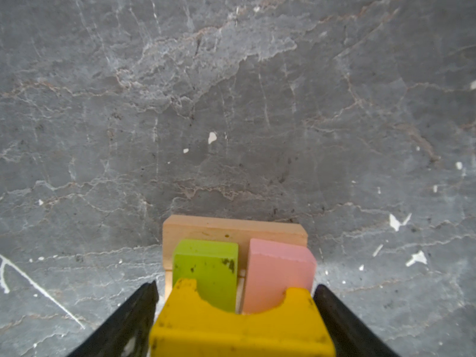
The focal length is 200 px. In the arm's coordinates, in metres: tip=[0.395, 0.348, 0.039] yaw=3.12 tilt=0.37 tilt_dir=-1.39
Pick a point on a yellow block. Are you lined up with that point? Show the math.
Yellow block: at (194, 329)
Spot straight below the gripper: (232, 292)
Offset right in the image ≈ -0.010 m
Offset up in the image ≈ 0.009 m (measured in the arm's xy plane; from this camera angle, the point appears below the landing spot)
Image right, in the arm's axes = (cos(yaw), sin(yaw)) = (cos(3.12), sin(3.12)) = (-1.000, 0.022)
Image up, in the arm's axes = (-sin(yaw), cos(yaw)) = (-0.022, -1.000)
Move = offset right × image right + offset up × image up = -0.010 × (-1.000, 0.022) + 0.009 × (-0.022, -1.000) = (0.010, -0.009) m
Goal = tip + move = (0.395, 0.348) + (0.010, -0.009) = (0.405, 0.339) m
Length of the move = √(0.010² + (-0.009)²) = 0.013 m
Lined up (within 0.02 m)? 0.013 < 0.02, so yes
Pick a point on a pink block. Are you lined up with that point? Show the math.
Pink block: at (281, 267)
Spot straight below the gripper: (232, 292)
Offset right in the image ≈ 0.022 m
Offset up in the image ≈ 0.014 m
Image right, in the arm's axes = (cos(yaw), sin(yaw)) = (cos(3.12), sin(3.12)) = (-1.000, 0.022)
Image up, in the arm's axes = (-sin(yaw), cos(yaw)) = (-0.022, -1.000)
Move = offset right × image right + offset up × image up = 0.022 × (-1.000, 0.022) + 0.014 × (-0.022, -1.000) = (-0.022, -0.014) m
Goal = tip + move = (0.395, 0.348) + (-0.022, -0.014) = (0.373, 0.334) m
Length of the move = √((-0.022)² + (-0.014)²) = 0.026 m
Lined up (within 0.02 m)? 0.026 ≥ 0.02, so no
